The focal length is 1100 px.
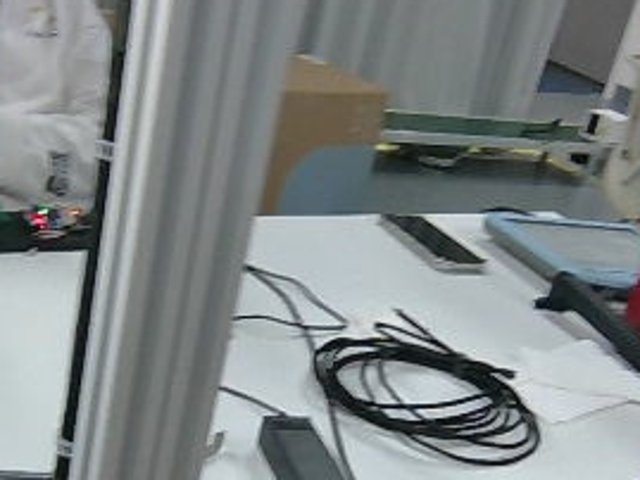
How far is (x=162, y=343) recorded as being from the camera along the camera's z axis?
506 mm

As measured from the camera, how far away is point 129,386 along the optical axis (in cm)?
50.6

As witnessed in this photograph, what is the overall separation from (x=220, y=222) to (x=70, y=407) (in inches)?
5.02

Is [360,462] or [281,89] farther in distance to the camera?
[360,462]

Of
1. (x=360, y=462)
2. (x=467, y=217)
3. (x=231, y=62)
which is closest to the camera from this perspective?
(x=231, y=62)

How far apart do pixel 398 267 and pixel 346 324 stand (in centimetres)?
21.5

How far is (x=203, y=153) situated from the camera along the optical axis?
0.47 metres

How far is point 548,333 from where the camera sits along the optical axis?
1315 millimetres

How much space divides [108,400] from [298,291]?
0.76m

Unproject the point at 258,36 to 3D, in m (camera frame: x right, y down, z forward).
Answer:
(-0.026, -0.083, 0.468)

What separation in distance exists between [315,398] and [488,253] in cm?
55.3

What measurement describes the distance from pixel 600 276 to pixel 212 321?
1.02 m

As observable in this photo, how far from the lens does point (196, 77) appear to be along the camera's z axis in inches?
18.00

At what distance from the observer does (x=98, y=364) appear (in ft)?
1.67

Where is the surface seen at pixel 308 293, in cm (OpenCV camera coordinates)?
(-1.4, 6.1, 125.7)

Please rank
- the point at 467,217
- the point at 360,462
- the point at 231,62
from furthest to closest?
the point at 467,217
the point at 360,462
the point at 231,62

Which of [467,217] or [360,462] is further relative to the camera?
[467,217]

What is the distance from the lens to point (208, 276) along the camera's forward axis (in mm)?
505

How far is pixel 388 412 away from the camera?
3.369 feet

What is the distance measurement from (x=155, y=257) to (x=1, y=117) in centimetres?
99.1

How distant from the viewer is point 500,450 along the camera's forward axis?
1024mm

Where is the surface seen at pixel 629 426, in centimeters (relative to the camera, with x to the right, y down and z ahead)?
(32.1, 19.4, 114.0)
